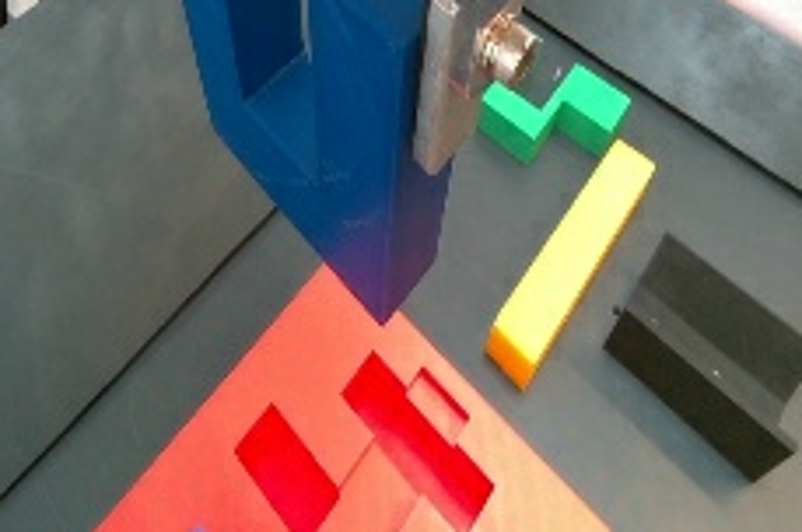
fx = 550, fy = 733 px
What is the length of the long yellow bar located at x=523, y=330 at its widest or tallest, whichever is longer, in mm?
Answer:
198 mm
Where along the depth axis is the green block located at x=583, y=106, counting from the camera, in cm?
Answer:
52.9 cm
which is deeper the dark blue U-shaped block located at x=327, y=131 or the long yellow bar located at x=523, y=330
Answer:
the long yellow bar
